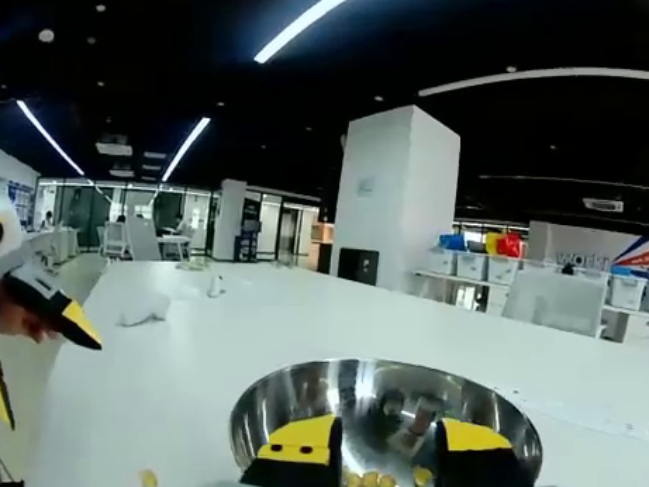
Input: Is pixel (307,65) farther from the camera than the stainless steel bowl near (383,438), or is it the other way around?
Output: Pixel (307,65)
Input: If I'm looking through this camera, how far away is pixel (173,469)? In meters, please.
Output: 0.18 meters
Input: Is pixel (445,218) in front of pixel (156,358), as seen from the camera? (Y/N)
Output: N
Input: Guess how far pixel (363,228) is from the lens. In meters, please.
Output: 3.25 meters
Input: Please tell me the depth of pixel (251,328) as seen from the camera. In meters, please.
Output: 0.60 meters
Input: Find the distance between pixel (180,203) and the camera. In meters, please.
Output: 6.83 meters
